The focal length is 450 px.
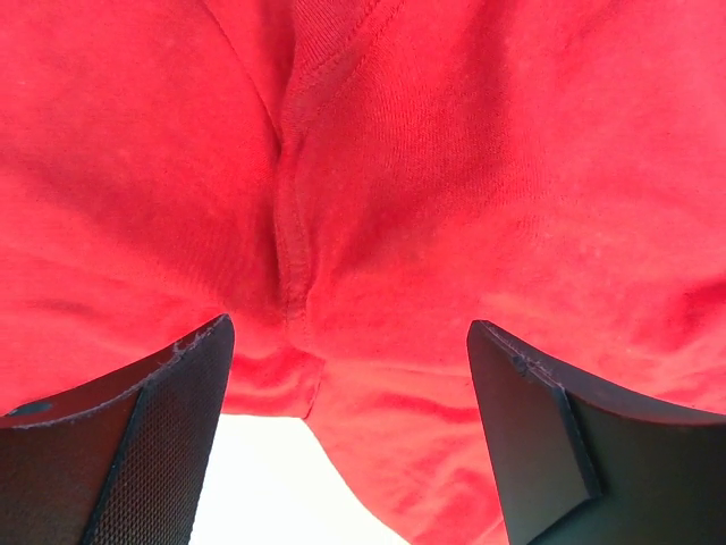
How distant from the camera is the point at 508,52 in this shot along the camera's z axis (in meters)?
0.147

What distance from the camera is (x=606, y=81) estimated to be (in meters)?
0.156

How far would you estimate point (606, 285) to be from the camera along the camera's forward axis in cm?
19.7

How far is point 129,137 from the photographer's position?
14.2cm

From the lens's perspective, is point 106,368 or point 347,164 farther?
point 106,368

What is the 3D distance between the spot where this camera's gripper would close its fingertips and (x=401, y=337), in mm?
47

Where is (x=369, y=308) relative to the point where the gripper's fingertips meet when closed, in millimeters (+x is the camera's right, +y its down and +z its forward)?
(5, -5, 33)

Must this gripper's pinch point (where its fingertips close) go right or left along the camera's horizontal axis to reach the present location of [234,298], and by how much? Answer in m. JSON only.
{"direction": "left", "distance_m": 0.047}

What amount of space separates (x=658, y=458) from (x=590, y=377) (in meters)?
0.038

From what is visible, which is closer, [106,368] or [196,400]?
[196,400]

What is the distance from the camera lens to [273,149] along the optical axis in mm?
152

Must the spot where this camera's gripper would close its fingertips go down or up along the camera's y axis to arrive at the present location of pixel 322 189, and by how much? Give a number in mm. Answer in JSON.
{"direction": "up", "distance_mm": 49}

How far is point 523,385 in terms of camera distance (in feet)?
0.340

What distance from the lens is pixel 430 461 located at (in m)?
0.233

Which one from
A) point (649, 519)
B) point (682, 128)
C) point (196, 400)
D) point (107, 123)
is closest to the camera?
point (649, 519)

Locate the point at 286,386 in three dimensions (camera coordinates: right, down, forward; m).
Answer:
(-0.034, 0.049, 0.197)

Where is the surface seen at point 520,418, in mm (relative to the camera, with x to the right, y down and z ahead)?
(37, 34, 106)

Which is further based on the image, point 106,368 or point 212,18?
point 106,368

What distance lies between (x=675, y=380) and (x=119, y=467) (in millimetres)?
258

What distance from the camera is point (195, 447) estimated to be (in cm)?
11.5

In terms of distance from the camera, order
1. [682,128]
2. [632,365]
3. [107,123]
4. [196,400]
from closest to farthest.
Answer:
[196,400]
[107,123]
[682,128]
[632,365]

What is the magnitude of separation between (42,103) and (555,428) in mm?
167

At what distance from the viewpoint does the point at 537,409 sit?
0.096 metres

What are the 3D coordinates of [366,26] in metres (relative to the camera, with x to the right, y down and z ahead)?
(0.001, -0.077, 0.138)

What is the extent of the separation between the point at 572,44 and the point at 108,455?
0.568ft

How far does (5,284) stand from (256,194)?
0.322 ft

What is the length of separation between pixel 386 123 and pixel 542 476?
11.5 cm
